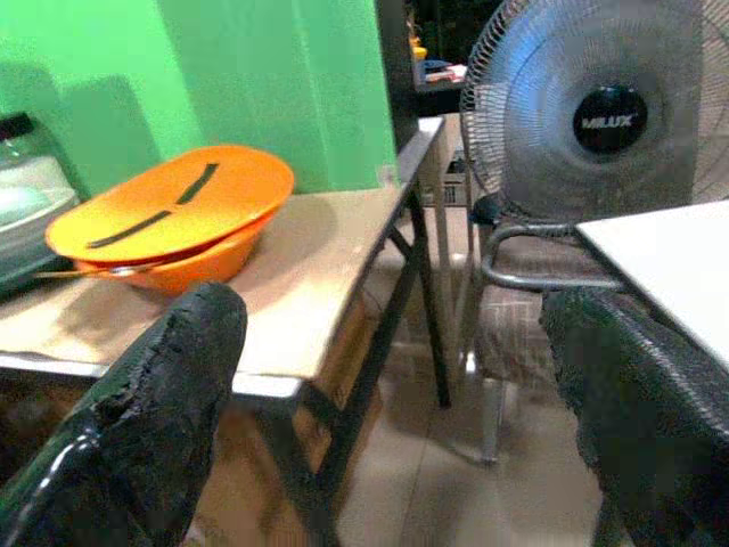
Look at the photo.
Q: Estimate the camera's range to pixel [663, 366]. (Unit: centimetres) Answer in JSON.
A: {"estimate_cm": 7}
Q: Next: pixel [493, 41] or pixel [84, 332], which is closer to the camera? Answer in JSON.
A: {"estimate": "pixel [84, 332]"}
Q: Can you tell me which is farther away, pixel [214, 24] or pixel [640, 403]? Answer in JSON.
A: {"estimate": "pixel [214, 24]"}
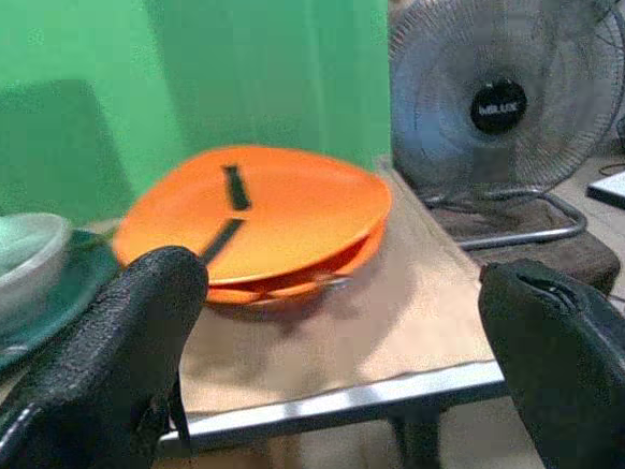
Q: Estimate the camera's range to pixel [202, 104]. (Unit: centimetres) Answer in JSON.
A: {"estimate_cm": 50}
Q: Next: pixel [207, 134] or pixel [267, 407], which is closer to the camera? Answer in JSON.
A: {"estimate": "pixel [267, 407]"}
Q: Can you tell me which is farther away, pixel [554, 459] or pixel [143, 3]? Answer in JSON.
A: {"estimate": "pixel [143, 3]"}
